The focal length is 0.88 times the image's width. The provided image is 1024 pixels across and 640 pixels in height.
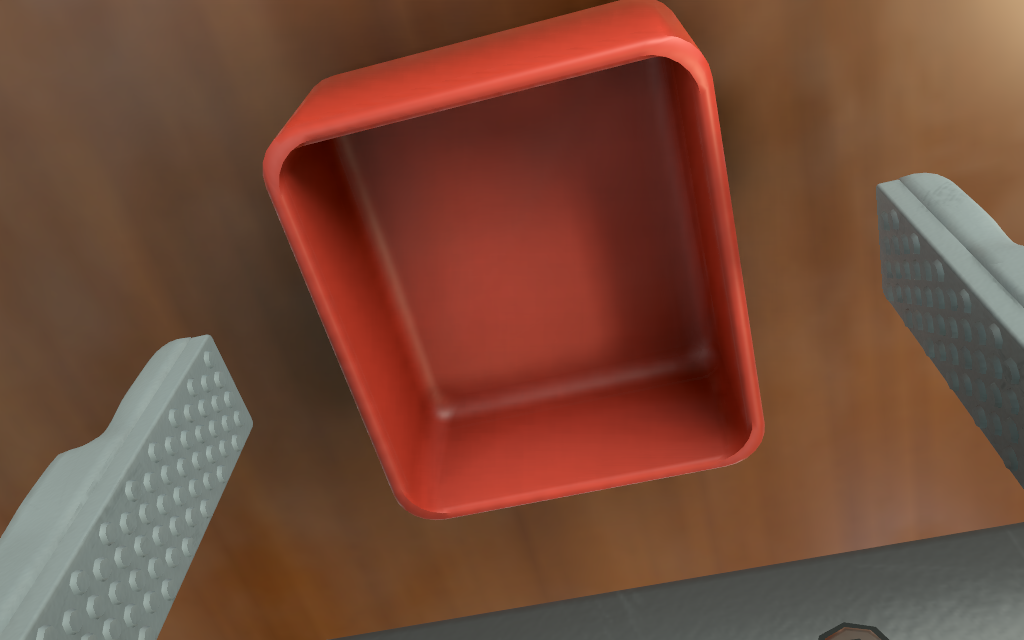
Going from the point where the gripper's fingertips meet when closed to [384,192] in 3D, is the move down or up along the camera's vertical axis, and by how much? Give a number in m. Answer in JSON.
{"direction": "up", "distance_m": 0.023}

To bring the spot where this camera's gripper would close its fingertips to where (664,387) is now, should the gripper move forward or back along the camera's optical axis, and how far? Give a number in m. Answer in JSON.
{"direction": "forward", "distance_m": 0.036}

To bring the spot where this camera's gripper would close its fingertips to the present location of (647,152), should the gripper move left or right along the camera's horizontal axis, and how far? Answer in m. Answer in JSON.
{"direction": "right", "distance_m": 0.021}

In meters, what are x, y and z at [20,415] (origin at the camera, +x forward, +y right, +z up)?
(0.207, -0.112, -0.022)

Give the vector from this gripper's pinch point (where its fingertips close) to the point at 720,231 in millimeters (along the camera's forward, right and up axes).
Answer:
(-9, 28, 13)

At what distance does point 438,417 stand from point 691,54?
9.9cm

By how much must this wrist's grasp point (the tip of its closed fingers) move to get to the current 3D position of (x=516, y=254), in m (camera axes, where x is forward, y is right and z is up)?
(0.029, -0.004, 0.012)

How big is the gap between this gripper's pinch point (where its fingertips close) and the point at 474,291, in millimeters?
36

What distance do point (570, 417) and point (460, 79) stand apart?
0.079m

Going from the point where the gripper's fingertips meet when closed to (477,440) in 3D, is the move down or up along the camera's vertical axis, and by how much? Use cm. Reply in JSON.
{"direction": "down", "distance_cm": 2.6}

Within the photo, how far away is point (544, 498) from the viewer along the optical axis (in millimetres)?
171

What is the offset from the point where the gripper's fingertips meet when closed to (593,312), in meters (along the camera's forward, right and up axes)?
(0.035, 0.012, 0.000)

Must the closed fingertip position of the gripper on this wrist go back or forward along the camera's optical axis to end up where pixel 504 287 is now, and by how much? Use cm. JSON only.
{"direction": "forward", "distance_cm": 3.2}

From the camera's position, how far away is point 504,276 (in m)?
0.184

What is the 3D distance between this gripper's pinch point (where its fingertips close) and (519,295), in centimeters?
3.4

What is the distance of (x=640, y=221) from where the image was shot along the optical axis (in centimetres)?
17.8

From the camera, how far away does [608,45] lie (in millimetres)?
131

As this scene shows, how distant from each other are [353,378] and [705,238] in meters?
0.068

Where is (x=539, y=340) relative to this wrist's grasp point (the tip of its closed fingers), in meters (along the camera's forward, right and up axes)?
(0.039, 0.001, -0.006)

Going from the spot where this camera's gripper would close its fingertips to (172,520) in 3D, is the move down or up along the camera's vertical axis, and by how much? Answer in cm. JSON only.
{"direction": "down", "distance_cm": 3.0}
